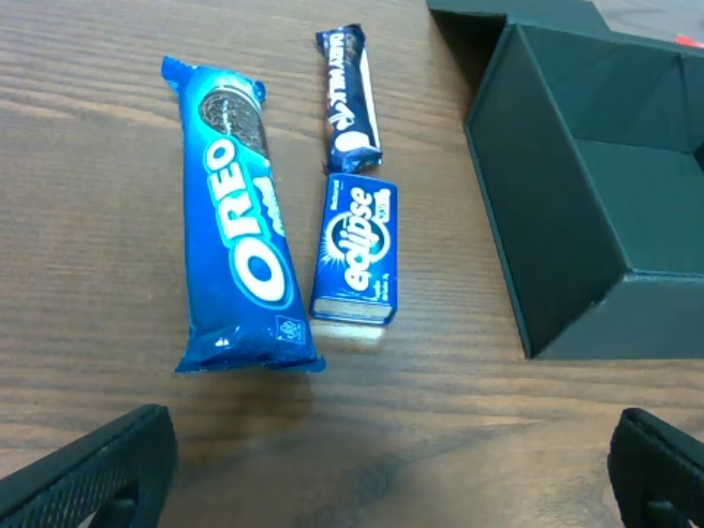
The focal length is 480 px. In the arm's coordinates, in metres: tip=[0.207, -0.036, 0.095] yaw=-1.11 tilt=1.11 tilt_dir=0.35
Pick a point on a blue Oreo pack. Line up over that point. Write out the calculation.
Blue Oreo pack: at (250, 330)
Going straight down, the gripper lands at: (323, 519)
Offset right in the picture ≈ -0.036 m
Offset up in the picture ≈ 0.057 m
Picture right, in the arm's axes = (cos(yaw), sin(yaw)) = (cos(-1.11), sin(-1.11)) = (0.445, -0.896)
Picture up, in the arm's axes = (-sin(yaw), cos(yaw)) = (0.896, 0.445)
Move = offset right × picture right + offset up × picture up = -0.036 × (0.445, -0.896) + 0.057 × (0.896, 0.445) = (0.035, 0.058) m
Goal = tip + move = (0.207, -0.036) + (0.035, 0.058) = (0.242, 0.022) m
Length of the move = √(0.035² + 0.058²) = 0.068 m
Lined up before the move (within 0.02 m)? 0.068 ≥ 0.02, so no
